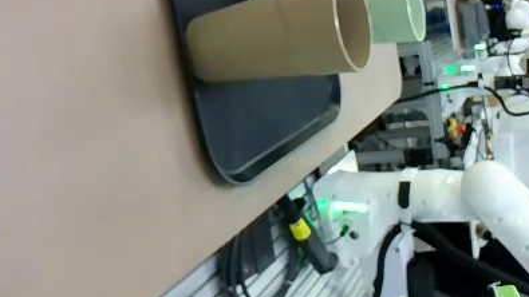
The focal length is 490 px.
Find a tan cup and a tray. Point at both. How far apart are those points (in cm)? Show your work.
Tan cup: pixel (310, 28), depth ≈ 37.3 cm
Tray: pixel (253, 122), depth ≈ 53.5 cm
Offset in the image plane ≈ 9.9 cm
Depth offset = 53.5 - 37.3 = 16.2 cm
Straight-line distance = √(offset in the image plane² + depth offset²) = √(9.9² + 16.2²) = 19.0 cm
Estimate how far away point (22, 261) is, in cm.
26.4
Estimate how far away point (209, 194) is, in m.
0.455
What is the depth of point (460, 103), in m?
2.456
